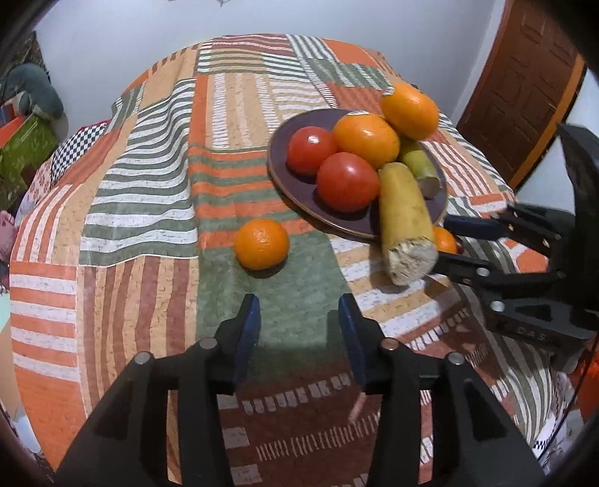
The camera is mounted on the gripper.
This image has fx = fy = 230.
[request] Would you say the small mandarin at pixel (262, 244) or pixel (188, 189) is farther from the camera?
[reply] Pixel (188, 189)
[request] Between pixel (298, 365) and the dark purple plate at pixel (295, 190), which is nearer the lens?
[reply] Pixel (298, 365)
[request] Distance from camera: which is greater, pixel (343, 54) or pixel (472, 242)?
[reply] Pixel (343, 54)
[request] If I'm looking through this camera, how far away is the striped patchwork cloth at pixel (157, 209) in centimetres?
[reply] Roughly 17.9 centimeters
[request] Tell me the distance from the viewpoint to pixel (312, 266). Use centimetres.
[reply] Roughly 16.4 centimeters
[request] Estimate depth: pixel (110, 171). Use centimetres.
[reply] Roughly 18.4 centimeters
